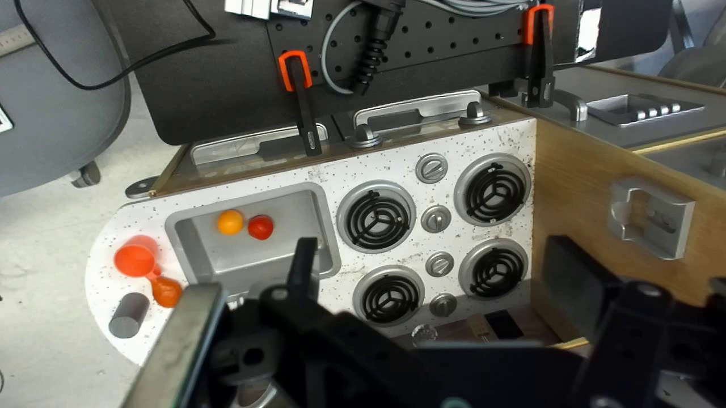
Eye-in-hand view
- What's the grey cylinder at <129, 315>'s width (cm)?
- approx. 4.7 centimeters
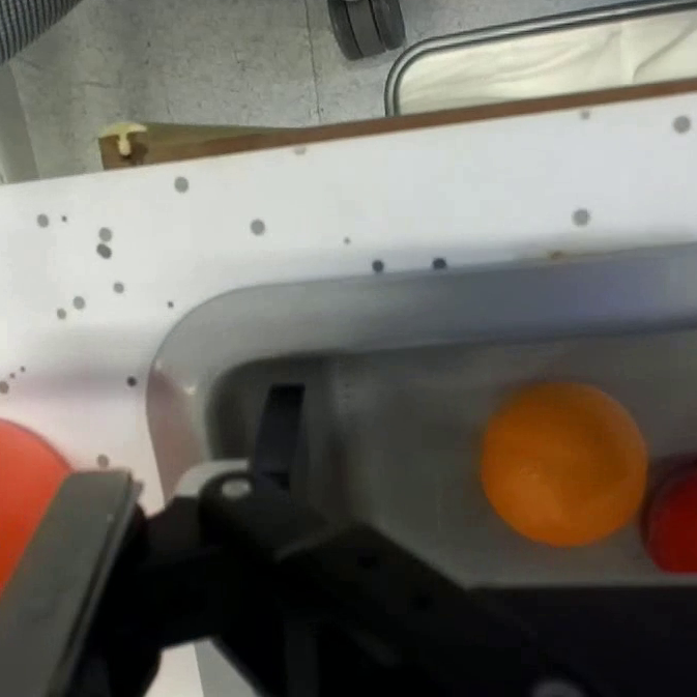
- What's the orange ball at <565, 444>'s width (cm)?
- approx. 3.6 centimeters
